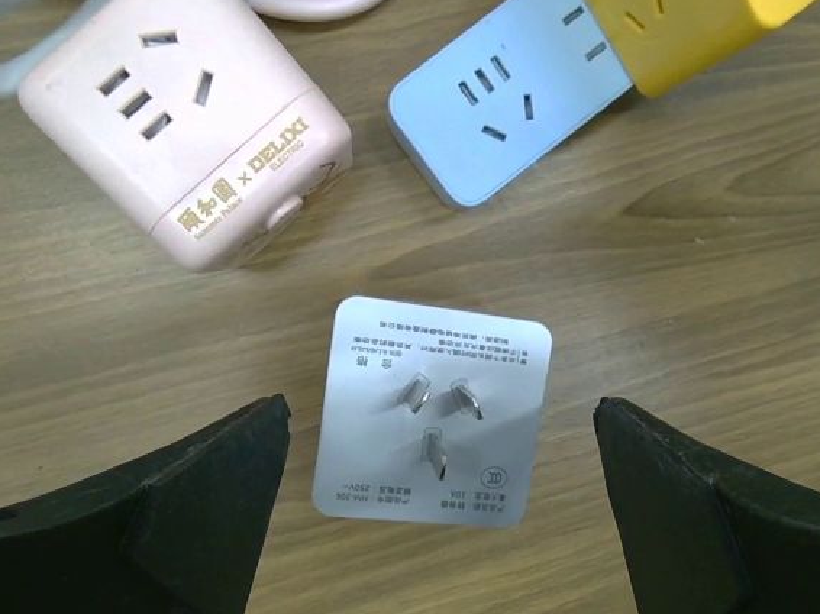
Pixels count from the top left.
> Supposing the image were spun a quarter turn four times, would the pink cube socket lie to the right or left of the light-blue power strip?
Left.
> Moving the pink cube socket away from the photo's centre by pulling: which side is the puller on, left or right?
Left.
